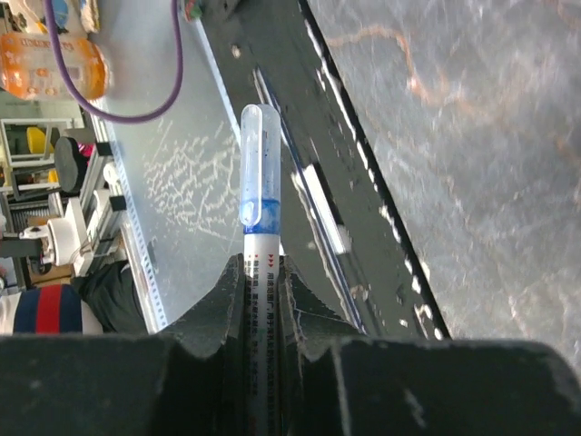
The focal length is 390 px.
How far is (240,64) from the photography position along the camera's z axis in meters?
0.346

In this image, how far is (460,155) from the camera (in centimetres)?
21.2

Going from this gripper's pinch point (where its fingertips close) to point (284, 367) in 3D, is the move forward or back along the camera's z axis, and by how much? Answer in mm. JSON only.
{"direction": "back", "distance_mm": 43}

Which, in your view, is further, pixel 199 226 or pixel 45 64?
pixel 45 64

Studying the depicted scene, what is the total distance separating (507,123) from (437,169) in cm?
4.2

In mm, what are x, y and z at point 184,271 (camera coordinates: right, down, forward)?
(-142, 71, 517)

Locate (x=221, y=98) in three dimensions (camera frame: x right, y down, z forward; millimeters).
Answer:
(-67, -117, 380)

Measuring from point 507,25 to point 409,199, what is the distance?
99 millimetres

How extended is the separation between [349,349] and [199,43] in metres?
0.422

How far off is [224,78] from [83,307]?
0.760 meters

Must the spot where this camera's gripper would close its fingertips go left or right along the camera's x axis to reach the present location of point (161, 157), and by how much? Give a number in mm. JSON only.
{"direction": "left", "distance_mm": 165}

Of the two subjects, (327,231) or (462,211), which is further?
(327,231)

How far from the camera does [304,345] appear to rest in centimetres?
6.7

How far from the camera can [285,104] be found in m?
0.312

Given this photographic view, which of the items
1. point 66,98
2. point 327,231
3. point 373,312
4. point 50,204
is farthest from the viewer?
point 50,204

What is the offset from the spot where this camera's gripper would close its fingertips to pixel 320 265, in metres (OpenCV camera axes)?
(0.033, 0.020, 0.157)

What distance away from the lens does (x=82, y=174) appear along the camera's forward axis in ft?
7.132

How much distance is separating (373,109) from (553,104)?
0.098 m

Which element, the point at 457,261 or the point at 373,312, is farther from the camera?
the point at 373,312

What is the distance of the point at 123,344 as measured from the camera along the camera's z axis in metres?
0.033

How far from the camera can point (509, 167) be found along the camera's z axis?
19.5 centimetres

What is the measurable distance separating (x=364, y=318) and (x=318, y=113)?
0.497 ft

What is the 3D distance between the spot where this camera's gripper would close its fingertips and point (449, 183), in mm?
125

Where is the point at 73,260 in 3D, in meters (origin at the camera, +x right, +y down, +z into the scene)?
(-0.499, 0.097, 0.870)

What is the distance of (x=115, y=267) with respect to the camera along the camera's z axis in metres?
0.864

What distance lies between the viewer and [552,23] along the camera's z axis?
173 millimetres

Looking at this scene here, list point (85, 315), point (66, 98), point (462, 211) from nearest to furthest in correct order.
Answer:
point (462, 211), point (66, 98), point (85, 315)
